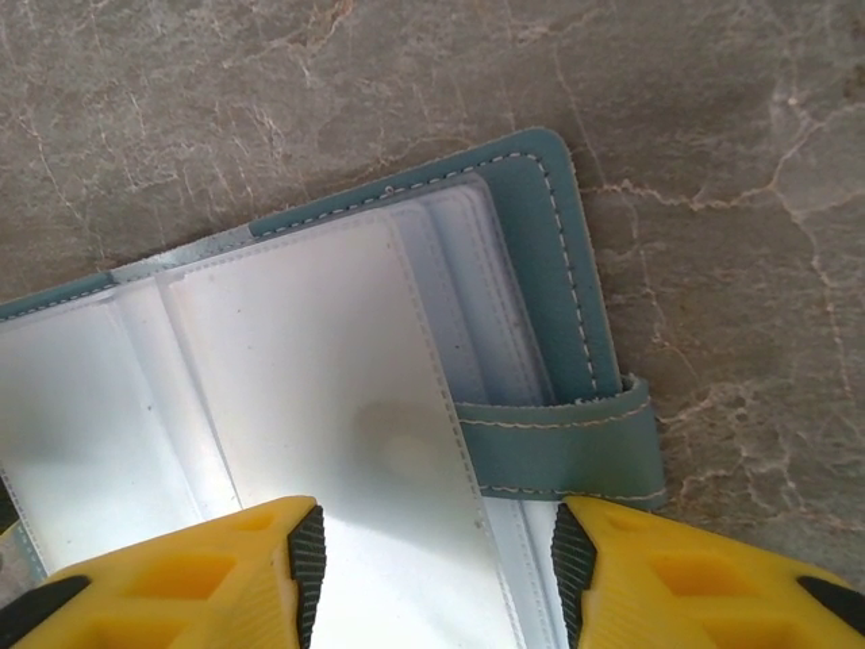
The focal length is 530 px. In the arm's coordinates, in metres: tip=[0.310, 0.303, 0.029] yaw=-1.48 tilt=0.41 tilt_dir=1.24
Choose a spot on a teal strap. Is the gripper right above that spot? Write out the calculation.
Teal strap: at (561, 453)
Spot straight below the gripper: (440, 518)
Error right in the image: about 0.020 m
Error up in the image: about 0.016 m
Image right, in the arm's axes = (cos(yaw), sin(yaw)) = (cos(-1.48), sin(-1.48)) = (0.091, -0.996)
Image up, in the arm's axes = (-sin(yaw), cos(yaw)) = (0.996, 0.091)
Move = error right * image right + error up * image up = 0.020 * (0.091, -0.996) + 0.016 * (0.996, 0.091) = (0.018, -0.018) m
Target = tip + move = (0.310, 0.303) + (0.018, -0.018) = (0.328, 0.285) m
Distance to move = sqrt(0.018^2 + (-0.018)^2) = 0.025 m
Lined up (within 0.02 m)? 0.025 >= 0.02, so no
